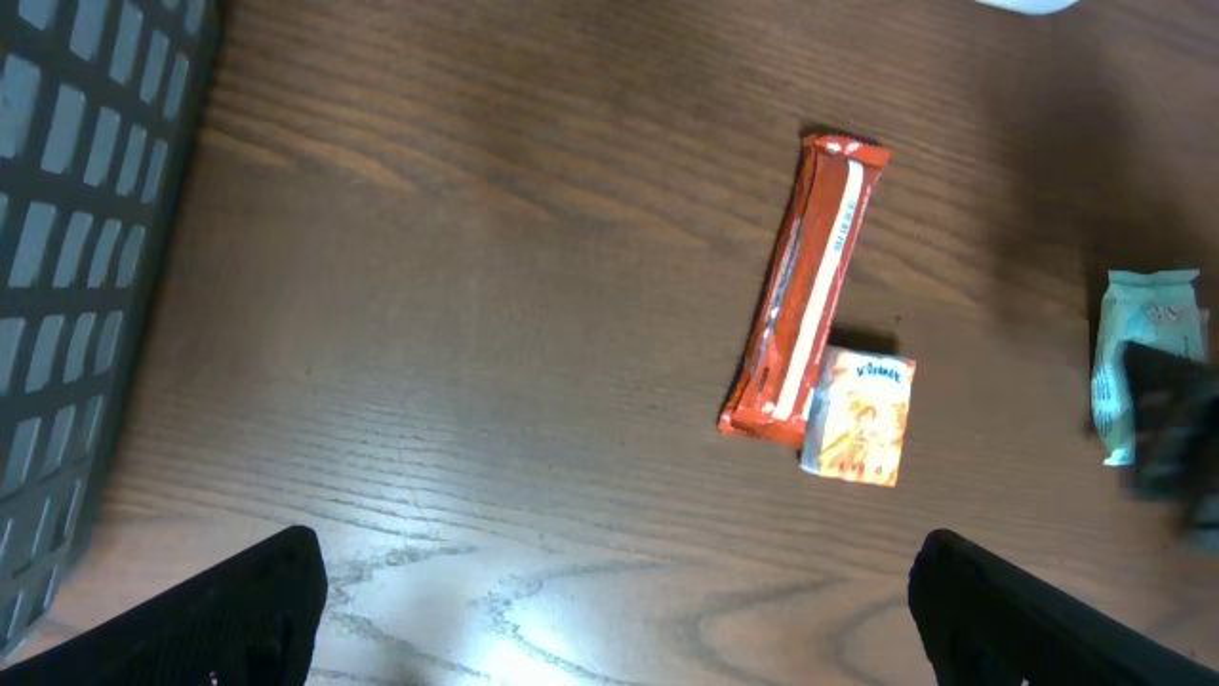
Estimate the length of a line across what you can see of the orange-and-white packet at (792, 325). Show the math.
Actual size ≈ 17.8 cm
Endpoints: (759, 438), (849, 138)
Size in the image = √((849 - 759)² + (438 - 138)²) = 313 px
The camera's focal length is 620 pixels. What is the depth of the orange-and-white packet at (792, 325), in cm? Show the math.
Distance from the camera = focal length × actual size / size in the image = 620 × 17.8 / 313 = 35.3 cm
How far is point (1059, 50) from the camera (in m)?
0.395
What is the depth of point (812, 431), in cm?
35.1
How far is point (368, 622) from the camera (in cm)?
32.8
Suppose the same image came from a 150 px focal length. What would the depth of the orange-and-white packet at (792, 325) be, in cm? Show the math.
Distance from the camera = focal length × actual size / size in the image = 150 × 17.8 / 313 = 8.5 cm
